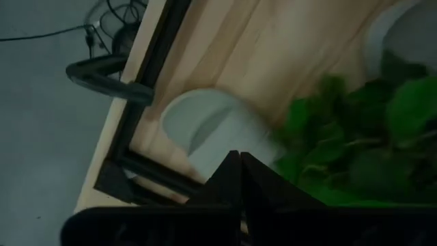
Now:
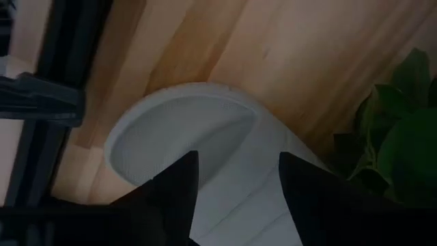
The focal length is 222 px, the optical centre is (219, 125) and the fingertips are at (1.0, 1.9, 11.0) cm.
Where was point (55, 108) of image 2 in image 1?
[140, 96]
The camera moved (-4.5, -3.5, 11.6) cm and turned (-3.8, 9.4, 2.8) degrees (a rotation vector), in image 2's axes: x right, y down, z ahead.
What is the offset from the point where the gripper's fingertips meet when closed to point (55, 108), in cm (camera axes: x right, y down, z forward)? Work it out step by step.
Match in image 1: (140, 96)
Lens distortion: small
Without the rotation = (140, 96) rotated by (3.8, -9.4, -2.8) degrees = (93, 83)
Disparity in x = 93 - 55 = 38 px
Pixels from centre = 93 - 219 = -126 px
Depth = (focal length × move right - pixels from centre × move ahead) / disparity = (222 × (-4.5) - (-126) × 11.6) / 38 = (-999 - (-1461.6)) / 38 = 462.6 / 38 = 12.2 cm
Right of the camera ≈ -9.2 cm
Down from the camera ≈ -0.9 cm
Offset = (right, down, depth) - fingertips = (-9.2, -0.9, 12.2) - (1.0, 1.9, 11.0) = (-10.2, -2.8, 1.2) cm
Between the fingers? no
